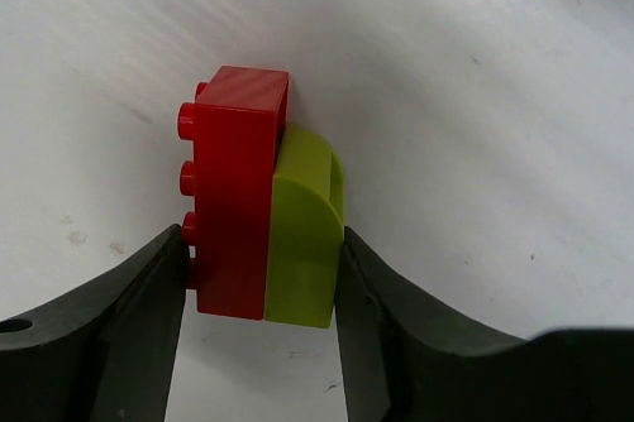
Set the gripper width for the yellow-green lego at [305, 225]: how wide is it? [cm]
approximately 1.8 cm
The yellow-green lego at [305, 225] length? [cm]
approximately 5.5 cm
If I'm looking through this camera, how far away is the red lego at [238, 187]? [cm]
approximately 12.3 cm
